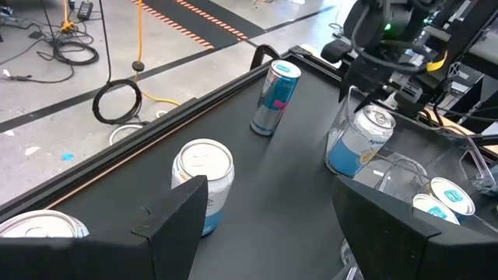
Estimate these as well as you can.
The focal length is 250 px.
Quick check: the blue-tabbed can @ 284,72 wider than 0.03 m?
yes
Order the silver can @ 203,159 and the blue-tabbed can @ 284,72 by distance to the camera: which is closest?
the silver can
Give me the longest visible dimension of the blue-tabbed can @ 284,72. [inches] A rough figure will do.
6 in
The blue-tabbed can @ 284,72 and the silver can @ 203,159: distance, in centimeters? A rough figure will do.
23 cm
